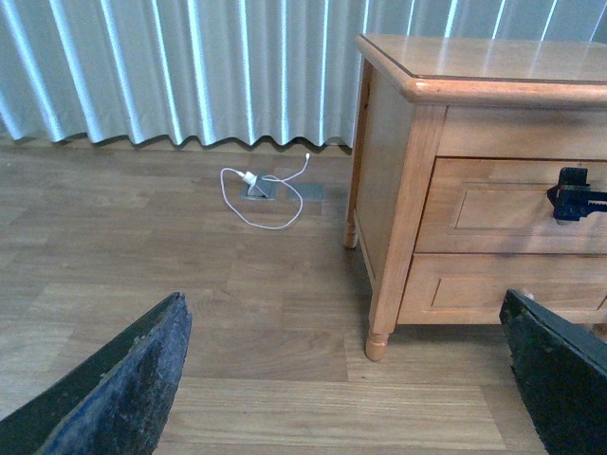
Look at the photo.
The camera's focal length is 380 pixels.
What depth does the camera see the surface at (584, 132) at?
about 428 mm
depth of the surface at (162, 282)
about 877 mm
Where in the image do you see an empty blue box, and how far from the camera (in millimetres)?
not in view
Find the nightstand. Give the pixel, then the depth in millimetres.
(408, 189), 465 mm
